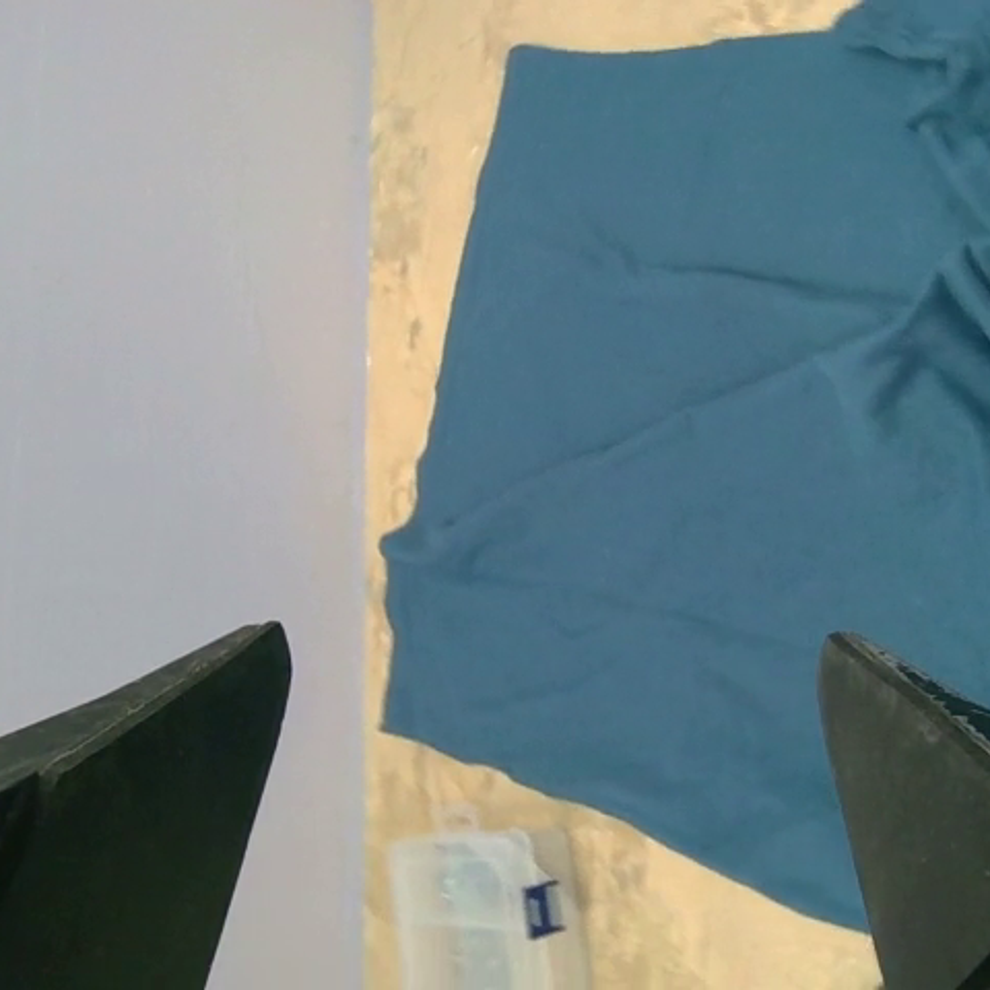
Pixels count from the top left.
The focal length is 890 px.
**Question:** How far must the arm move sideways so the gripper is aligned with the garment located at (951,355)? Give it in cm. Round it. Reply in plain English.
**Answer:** That's 14 centimetres to the right.

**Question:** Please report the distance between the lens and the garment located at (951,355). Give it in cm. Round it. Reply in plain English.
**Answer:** It's roughly 32 centimetres from the lens.

